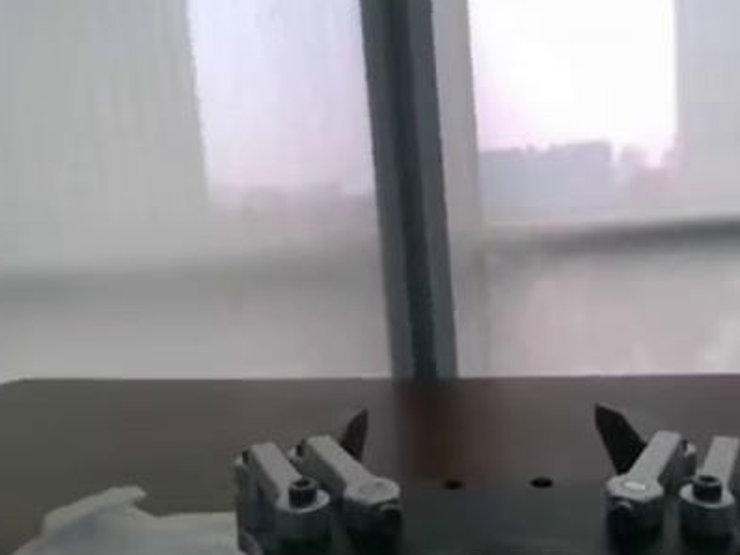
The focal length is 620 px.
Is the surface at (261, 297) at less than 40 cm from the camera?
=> nope
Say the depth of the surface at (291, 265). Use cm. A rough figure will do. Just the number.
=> 96
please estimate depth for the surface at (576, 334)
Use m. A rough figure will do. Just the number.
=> 0.84
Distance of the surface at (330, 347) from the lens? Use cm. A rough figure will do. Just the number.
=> 95
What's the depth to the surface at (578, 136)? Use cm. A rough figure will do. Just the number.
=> 82
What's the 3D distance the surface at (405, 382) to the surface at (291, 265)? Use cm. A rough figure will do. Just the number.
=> 31
